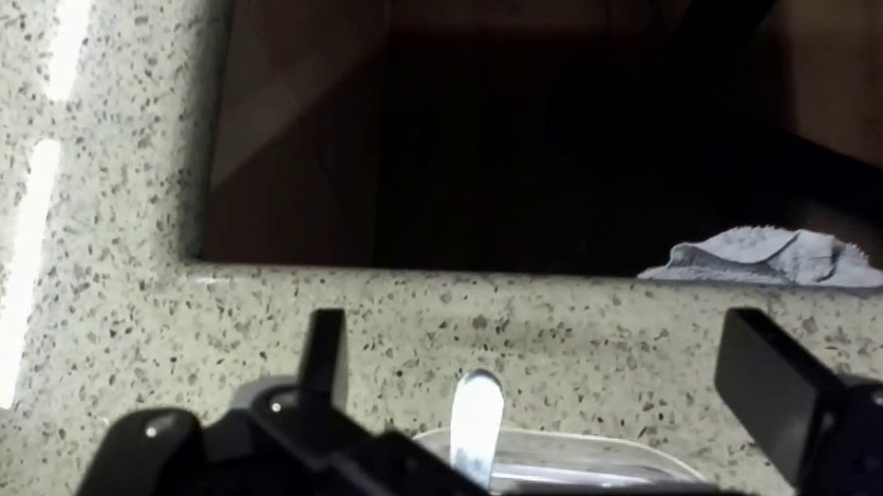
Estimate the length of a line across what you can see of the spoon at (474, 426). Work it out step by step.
Real span ≈ 1.4 cm
Edge pixels: (450, 423), (499, 431)
Span in the image = sqrt((499 - 450)^2 + (431 - 423)^2) = 50 px
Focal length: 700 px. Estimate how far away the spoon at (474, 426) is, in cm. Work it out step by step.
Distance = focal length * real span / span in the image = 700 * 1.4 / 50 = 19.6 cm
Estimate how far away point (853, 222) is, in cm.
106.7
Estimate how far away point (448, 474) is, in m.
0.09
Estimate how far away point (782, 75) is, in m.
1.16
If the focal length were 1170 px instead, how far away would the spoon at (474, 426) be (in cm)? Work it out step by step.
Distance = focal length * real span / span in the image = 1170 * 1.4 / 50 = 32.8 cm
